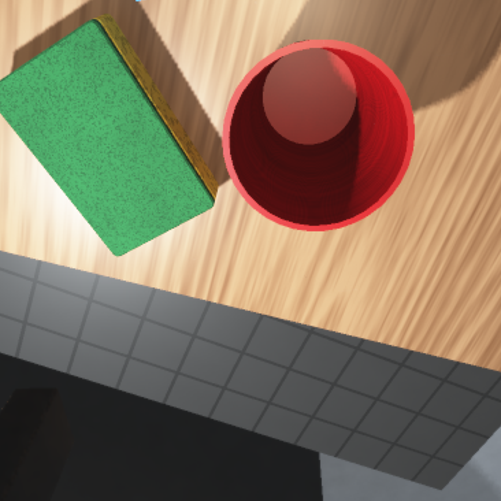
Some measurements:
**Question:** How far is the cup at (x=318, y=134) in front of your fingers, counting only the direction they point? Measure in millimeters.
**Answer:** About 251 mm.

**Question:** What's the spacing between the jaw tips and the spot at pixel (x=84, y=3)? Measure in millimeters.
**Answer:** Distance is 284 mm.

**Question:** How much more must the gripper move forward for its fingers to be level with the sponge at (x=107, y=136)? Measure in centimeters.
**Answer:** 22.3 cm along the approach axis.

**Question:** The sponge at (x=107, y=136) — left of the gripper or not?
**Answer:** Yes.

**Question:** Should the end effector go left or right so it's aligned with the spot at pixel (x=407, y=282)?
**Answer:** Right for the spot at pixel (x=407, y=282).

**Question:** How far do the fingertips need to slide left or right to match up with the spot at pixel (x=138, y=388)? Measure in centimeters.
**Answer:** Close to 12.5 cm to the left.

